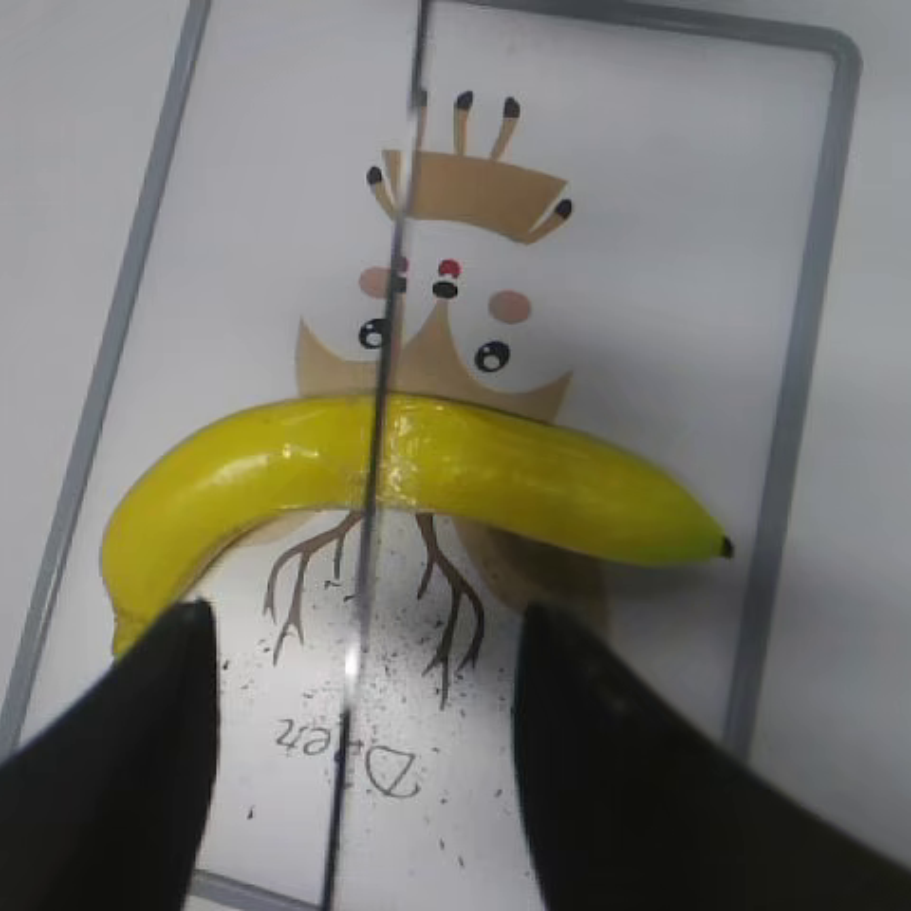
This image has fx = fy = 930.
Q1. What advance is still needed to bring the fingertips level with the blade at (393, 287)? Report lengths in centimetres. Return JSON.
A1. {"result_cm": 19.5}

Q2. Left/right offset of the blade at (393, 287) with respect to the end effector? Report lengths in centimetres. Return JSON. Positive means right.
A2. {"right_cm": 1.0}

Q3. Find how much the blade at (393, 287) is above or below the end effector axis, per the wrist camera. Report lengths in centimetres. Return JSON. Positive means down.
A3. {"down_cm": -1.0}

